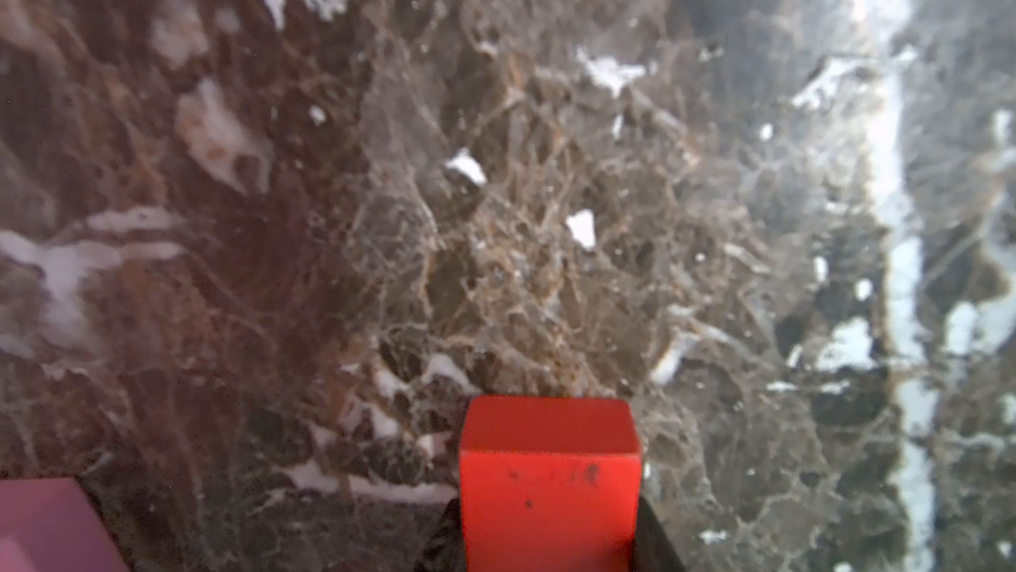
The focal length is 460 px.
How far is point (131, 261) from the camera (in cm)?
8.2
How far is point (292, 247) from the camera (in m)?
0.079
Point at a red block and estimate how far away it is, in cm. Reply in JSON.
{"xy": [548, 454], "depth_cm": 7.6}
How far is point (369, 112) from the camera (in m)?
0.070
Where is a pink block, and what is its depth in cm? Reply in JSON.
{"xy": [16, 565], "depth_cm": 9.2}
